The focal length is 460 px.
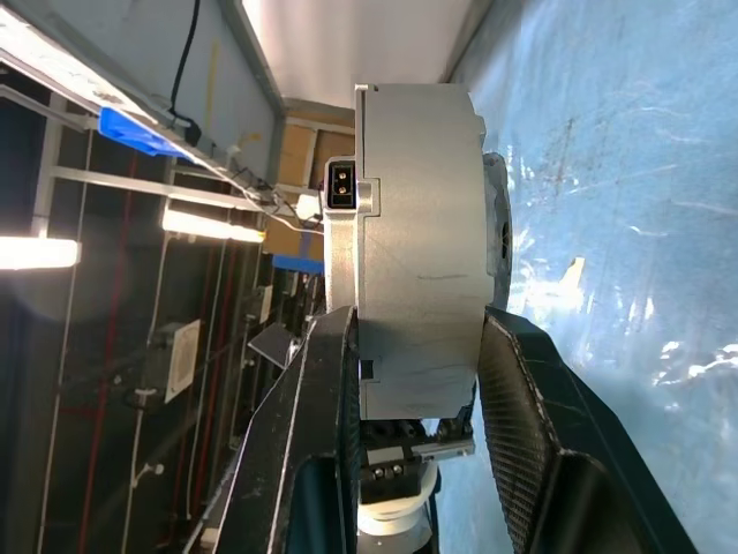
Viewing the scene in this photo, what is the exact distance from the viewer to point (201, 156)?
73.1cm

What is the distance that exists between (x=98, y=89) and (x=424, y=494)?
48.3cm

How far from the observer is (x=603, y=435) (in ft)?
0.205

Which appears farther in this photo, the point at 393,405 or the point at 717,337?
the point at 717,337

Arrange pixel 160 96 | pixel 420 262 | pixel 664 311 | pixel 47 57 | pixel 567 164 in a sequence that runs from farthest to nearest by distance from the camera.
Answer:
pixel 160 96 → pixel 47 57 → pixel 567 164 → pixel 664 311 → pixel 420 262

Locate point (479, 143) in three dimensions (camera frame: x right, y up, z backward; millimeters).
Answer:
(24, 30, -98)

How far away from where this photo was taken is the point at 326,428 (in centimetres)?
6.3

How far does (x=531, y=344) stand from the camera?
7.7 cm

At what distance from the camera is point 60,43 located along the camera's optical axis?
14.34 inches

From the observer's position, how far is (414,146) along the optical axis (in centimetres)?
9.7

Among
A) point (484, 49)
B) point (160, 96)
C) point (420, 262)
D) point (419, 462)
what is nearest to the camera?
point (420, 262)

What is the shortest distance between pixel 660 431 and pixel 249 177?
960mm

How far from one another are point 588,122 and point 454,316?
0.259m

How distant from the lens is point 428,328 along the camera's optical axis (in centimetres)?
9.5

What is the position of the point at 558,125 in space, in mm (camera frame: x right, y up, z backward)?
(144, 117, -340)

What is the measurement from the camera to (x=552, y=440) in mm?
61

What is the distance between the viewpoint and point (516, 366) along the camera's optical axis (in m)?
0.075

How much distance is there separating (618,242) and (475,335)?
17.9 cm

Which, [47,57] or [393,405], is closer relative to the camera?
[393,405]

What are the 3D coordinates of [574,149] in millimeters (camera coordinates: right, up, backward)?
(141, 89, -306)

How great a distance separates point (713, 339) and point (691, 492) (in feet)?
0.181

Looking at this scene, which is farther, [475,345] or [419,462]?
[419,462]
